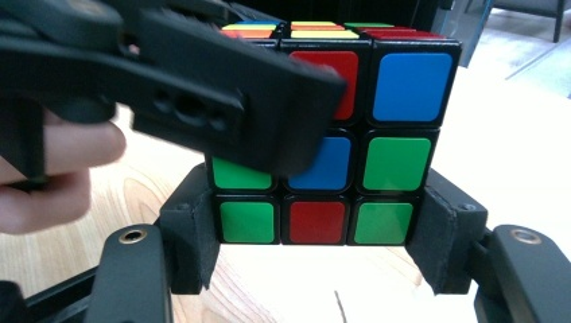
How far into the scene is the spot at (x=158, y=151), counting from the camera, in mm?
290 millimetres.
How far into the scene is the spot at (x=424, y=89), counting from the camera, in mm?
64 millimetres.
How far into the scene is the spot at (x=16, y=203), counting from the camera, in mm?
100 millimetres.
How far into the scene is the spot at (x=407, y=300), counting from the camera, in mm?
176 millimetres.
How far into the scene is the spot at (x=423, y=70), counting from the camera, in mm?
62 millimetres.
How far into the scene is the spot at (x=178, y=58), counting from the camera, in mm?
49 millimetres.
